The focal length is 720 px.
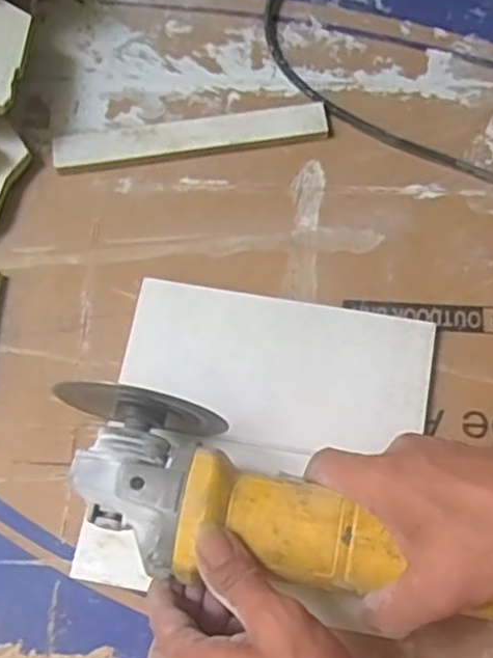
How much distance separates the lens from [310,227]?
519mm

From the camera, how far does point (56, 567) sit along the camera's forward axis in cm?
43.3

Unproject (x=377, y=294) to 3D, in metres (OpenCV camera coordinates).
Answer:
(0.091, -0.023, 0.500)

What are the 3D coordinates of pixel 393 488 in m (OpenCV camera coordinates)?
(0.072, 0.078, 0.345)

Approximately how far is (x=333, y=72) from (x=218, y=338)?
0.234 meters

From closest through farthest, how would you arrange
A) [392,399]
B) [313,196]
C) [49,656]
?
1. [49,656]
2. [392,399]
3. [313,196]

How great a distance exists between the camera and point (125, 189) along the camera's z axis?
530mm

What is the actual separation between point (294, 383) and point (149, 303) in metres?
0.113

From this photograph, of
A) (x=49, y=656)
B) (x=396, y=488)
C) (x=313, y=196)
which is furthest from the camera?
(x=313, y=196)

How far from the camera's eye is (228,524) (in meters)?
0.365

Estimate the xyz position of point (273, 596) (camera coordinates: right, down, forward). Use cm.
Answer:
(1.3, 12.7, 33.0)

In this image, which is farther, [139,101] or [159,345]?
[139,101]

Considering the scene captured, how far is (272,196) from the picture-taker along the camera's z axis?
0.528 metres

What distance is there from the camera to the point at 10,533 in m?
0.442

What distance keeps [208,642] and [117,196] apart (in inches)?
12.74

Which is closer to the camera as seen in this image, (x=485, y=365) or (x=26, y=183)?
(x=485, y=365)

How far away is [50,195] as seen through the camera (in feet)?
1.741

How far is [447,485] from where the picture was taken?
33.8 centimetres

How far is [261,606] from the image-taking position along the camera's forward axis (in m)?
0.325

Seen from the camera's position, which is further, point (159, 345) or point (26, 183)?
point (26, 183)

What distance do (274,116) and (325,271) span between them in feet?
0.413

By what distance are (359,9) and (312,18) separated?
3.7 centimetres

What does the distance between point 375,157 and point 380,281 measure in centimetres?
9.8
